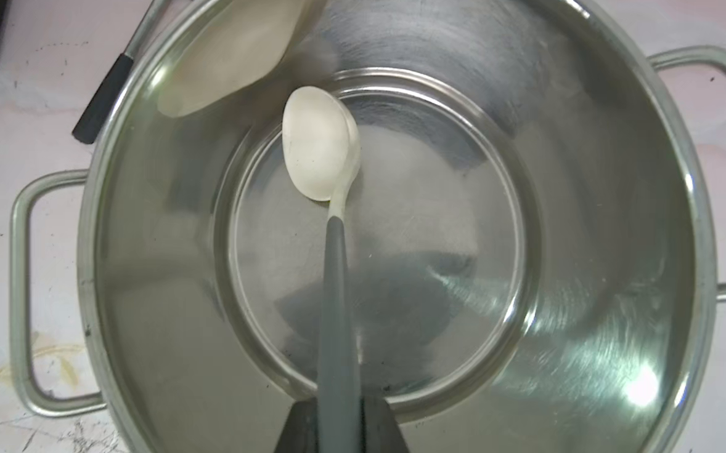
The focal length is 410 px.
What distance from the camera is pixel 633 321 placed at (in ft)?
0.692

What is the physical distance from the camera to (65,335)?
13.59 inches

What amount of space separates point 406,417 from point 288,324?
0.111 metres

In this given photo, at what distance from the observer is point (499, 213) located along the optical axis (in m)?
0.339

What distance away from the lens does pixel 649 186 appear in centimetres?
19.6

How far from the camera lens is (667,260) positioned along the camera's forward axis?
19.2cm

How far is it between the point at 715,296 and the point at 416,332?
0.645 ft

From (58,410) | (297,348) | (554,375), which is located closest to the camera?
(58,410)

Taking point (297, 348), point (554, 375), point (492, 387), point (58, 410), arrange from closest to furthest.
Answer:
1. point (58, 410)
2. point (554, 375)
3. point (492, 387)
4. point (297, 348)

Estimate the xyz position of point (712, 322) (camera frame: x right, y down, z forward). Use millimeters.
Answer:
(136, 34, 176)

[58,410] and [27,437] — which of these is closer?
[58,410]

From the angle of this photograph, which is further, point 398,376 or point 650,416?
point 398,376

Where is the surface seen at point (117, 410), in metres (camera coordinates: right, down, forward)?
(-0.103, 0.071, 0.173)

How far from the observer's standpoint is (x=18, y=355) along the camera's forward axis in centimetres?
16.3

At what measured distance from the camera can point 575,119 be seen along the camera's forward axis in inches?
9.02

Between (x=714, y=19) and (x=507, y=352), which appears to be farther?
(x=714, y=19)

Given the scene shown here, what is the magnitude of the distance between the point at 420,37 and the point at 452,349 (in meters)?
0.218

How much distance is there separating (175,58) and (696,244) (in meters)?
0.237

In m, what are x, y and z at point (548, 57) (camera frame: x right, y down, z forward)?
(0.096, -0.083, 0.215)

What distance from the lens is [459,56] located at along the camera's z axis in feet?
0.889

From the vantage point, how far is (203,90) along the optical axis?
22.0cm

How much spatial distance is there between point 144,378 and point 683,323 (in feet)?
0.759

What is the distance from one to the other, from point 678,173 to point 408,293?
200 mm
